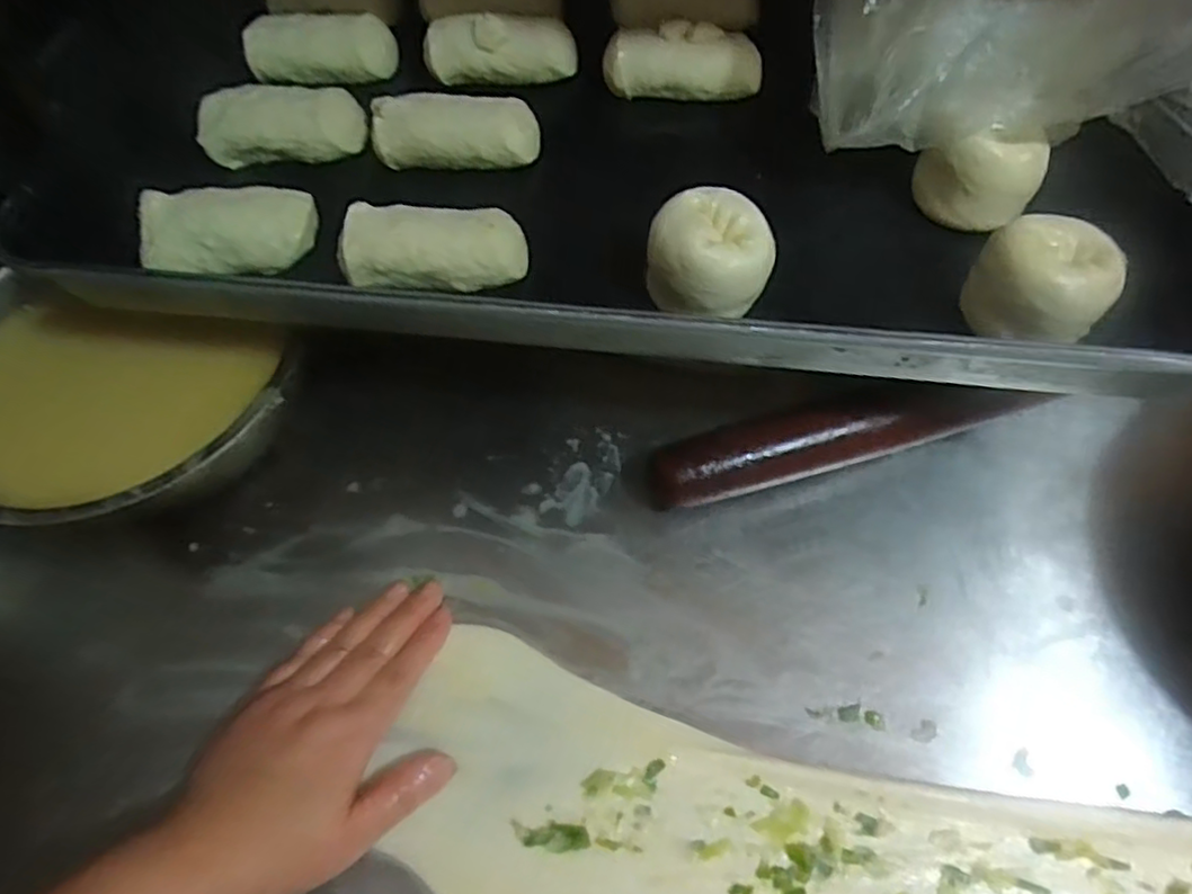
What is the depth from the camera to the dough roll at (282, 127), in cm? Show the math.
Opposite edges: (197, 131), (367, 117)
True size across the line of sight ~ 9.9 cm
Apparent size = sqrt((367 - 197)**2 + (131 - 117)**2) = 171 px
Focal length ~ 730 px
Depth = focal length * true size / apparent size = 730 * 9.9 / 171 = 42.3 cm
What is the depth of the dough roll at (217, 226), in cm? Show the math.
Opposite edges: (139, 232), (318, 228)
True size across the line of sight ~ 9.5 cm
Apparent size = sqrt((318 - 139)**2 + (232 - 228)**2) = 179 px
Depth = focal length * true size / apparent size = 730 * 9.5 / 179 = 38.7 cm
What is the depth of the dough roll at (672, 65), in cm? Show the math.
Opposite edges: (602, 58), (762, 62)
True size across the line of sight ~ 9.5 cm
Apparent size = sqrt((762 - 602)**2 + (62 - 58)**2) = 160 px
Depth = focal length * true size / apparent size = 730 * 9.5 / 160 = 43.3 cm
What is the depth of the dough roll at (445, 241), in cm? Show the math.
Opposite edges: (337, 245), (529, 255)
True size across the line of sight ~ 9.7 cm
Apparent size = sqrt((529 - 337)**2 + (255 - 245)**2) = 192 px
Depth = focal length * true size / apparent size = 730 * 9.7 / 192 = 36.9 cm
